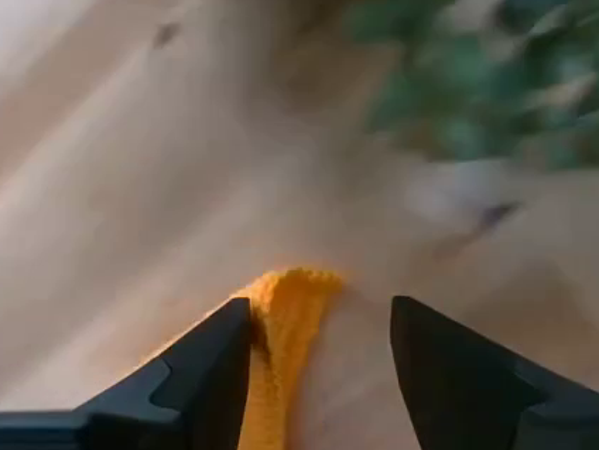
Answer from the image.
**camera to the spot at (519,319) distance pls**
Around 4.4 inches.

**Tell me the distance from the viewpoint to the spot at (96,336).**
Depth: 4.8 inches.

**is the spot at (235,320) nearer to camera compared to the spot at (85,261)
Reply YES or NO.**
YES

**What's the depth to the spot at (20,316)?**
Estimated at 4.8 inches.

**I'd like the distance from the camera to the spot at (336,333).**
Looks like 4.5 inches.

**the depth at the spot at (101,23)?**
That's 4.5 inches.

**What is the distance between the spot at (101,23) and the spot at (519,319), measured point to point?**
It comes to 5.0 inches.

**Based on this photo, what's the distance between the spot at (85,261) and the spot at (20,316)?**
~1.0 inches

